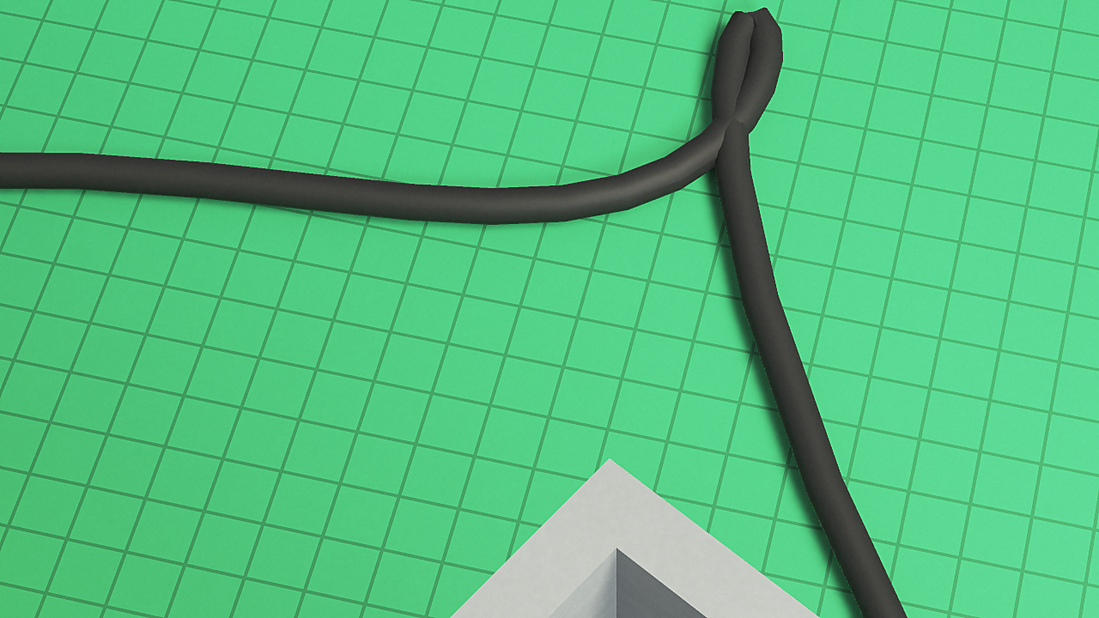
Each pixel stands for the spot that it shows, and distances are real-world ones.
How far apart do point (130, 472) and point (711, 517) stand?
3.53 inches

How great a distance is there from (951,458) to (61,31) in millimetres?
169

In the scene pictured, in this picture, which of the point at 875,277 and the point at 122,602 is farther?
the point at 875,277

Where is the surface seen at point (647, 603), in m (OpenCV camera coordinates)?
(0.008, 0.024, 0.226)

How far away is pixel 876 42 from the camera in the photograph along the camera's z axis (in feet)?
1.528

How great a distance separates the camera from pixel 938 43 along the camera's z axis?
1.527 ft

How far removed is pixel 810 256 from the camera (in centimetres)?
44.2

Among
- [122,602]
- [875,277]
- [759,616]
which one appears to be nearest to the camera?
[759,616]

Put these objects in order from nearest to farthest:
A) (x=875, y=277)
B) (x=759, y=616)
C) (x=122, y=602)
(x=759, y=616) → (x=122, y=602) → (x=875, y=277)

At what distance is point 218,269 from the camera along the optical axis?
0.443 metres

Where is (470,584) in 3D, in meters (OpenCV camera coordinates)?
(-0.012, 0.041, 0.411)

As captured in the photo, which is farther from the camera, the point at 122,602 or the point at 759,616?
the point at 122,602

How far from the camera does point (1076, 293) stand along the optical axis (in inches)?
17.22

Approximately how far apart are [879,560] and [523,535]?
54mm

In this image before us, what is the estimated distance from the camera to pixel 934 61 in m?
0.463

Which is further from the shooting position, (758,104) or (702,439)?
(758,104)

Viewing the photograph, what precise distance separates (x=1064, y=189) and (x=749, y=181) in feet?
0.171

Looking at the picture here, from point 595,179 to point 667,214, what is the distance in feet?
0.043

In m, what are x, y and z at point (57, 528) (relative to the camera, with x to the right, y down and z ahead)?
(-0.075, 0.033, 0.418)

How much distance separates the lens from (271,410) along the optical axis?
0.429 meters

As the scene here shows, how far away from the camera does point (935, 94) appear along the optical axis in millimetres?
459

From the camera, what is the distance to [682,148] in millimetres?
447

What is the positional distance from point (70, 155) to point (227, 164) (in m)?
0.026
